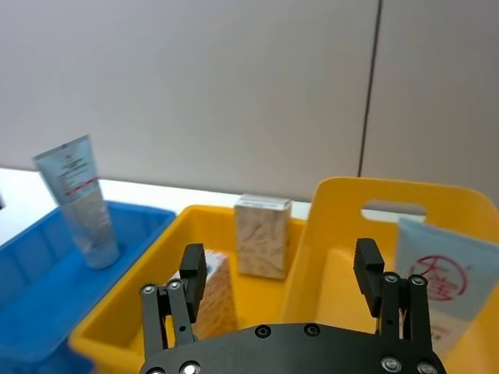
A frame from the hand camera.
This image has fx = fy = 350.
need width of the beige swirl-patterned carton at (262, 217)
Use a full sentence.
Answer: A gripper closing on the beige swirl-patterned carton at (262, 217) needs an opening of about 0.07m.
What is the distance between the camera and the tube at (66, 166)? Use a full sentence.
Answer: Measured from the camera, the tube at (66, 166) is 0.41m away.
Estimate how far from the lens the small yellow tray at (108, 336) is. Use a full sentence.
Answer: The camera's distance to the small yellow tray at (108, 336) comes out to 0.34m.
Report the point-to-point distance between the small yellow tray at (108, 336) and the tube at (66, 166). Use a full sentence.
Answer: The distance separating the small yellow tray at (108, 336) and the tube at (66, 166) is roughly 0.21m.
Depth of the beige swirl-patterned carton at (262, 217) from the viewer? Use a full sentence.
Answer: The depth at the beige swirl-patterned carton at (262, 217) is 0.42m.
